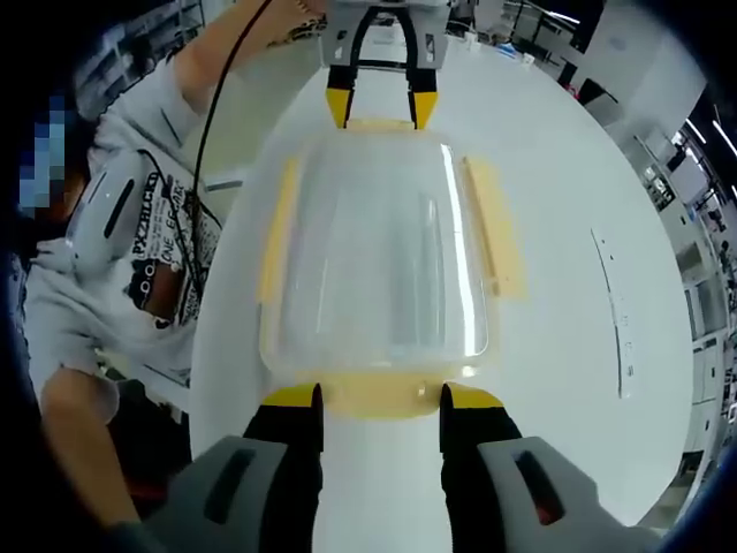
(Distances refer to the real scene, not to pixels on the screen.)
<question>how far apart the point at (369, 477) and the point at (495, 131)
A rough figure will do. Use a full sentence.</question>
<answer>In the real scene, the point at (369, 477) and the point at (495, 131) are separated by 564 mm, point to point.</answer>
<question>What's the camera's distance to the point at (369, 477)? A rough figure will do. Use a full sentence.</question>
<answer>In camera coordinates, the point at (369, 477) has a depth of 168 mm.</answer>
<question>Does the point at (321, 205) lie beyond 100 mm of the camera? True or false?</question>
<answer>true</answer>
<question>How far is the point at (569, 219) from the point at (352, 440)? A rough figure will do. Use a full sentence.</question>
<answer>From the point at (569, 219) to the point at (352, 440) it is 429 mm.</answer>
<question>Which one's further back, the point at (432, 446) or the point at (569, 219)? Use a full sentence.</question>
<answer>Between the point at (432, 446) and the point at (569, 219), the one lying at greater depth is the point at (569, 219).</answer>
